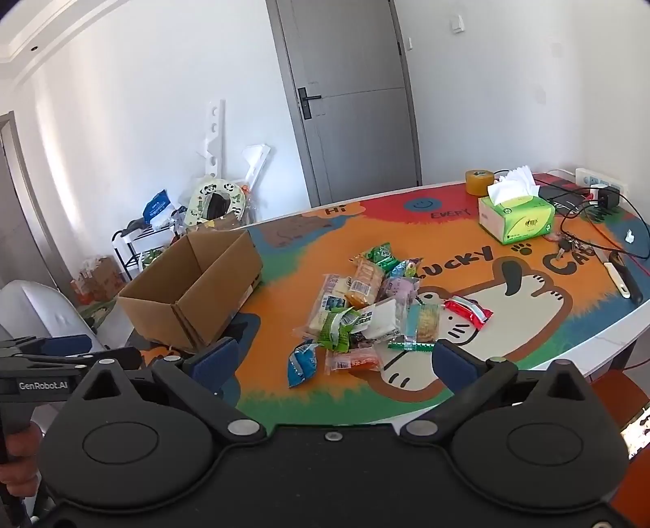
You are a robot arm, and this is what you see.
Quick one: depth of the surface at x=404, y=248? 54.8cm from the camera.
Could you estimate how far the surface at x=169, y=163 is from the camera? The camera is 191.4cm from the surface at x=169, y=163.
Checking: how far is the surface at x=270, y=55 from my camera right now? Depth: 164.6cm.
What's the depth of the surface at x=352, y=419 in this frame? Close to 28.3cm.
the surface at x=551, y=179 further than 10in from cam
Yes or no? yes
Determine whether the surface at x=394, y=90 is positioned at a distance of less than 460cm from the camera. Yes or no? yes
